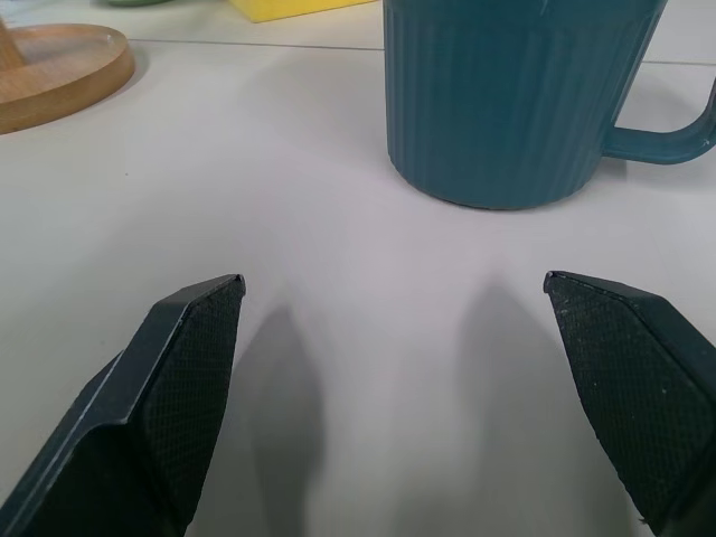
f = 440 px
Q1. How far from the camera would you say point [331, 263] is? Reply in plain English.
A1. Somewhere near 0.135m.

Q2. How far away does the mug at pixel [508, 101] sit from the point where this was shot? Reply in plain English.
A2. It's about 0.115m away.

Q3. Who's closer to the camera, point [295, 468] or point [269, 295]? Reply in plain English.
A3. Point [295, 468] is in front.

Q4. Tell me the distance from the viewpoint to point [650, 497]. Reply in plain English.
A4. Approximately 0.065m.

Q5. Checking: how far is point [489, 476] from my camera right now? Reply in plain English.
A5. Somewhere near 0.088m.

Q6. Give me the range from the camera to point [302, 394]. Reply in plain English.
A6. Depth: 0.103m.

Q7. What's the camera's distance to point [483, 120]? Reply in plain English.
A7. 0.121m or so.

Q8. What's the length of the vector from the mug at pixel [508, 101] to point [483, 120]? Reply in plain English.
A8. 0.008m or so.

